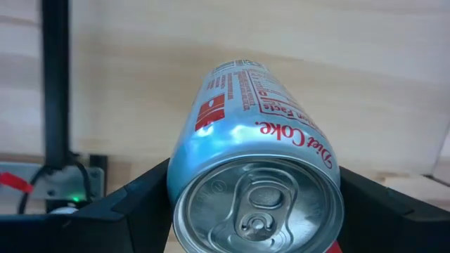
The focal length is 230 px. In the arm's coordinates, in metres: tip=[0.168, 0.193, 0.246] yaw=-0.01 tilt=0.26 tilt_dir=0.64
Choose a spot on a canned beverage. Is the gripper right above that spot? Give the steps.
Canned beverage: pixel (255, 196)
Where the gripper would land: (248, 168)
Gap right in the image ~ -0.008 m (measured in the arm's xy plane; from this camera angle, the point appears right of the landing spot)
Gap up in the image ~ 0.004 m
Image right, in the arm's axes = (cos(yaw), sin(yaw)) = (cos(-0.01), sin(-0.01)) = (1.000, -0.010)
Image up, in the arm's axes = (-sin(yaw), cos(yaw)) = (0.010, 1.000)
Move = gap right * image right + gap up * image up = -0.008 * (1.000, -0.010) + 0.004 * (0.010, 1.000) = (-0.008, 0.004) m
New position = tip + move = (0.168, 0.193) + (-0.008, 0.004) = (0.160, 0.197) m
Length of the move = sqrt((-0.008)**2 + 0.004**2) = 0.009 m
Lined up (within 0.02 m)? 0.009 < 0.02, so yes
